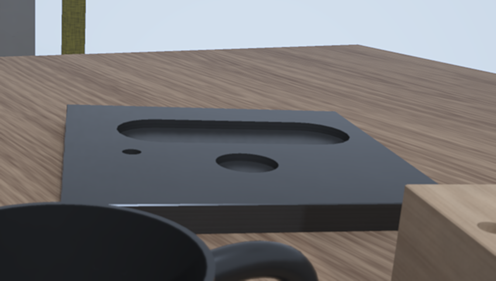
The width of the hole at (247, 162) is 3.5 cm.
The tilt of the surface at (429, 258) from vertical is 0 degrees.
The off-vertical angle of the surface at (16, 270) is 5 degrees.
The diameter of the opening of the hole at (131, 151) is 1.1 cm.
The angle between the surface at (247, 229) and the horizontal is 90 degrees.
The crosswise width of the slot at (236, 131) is 5.4 cm.
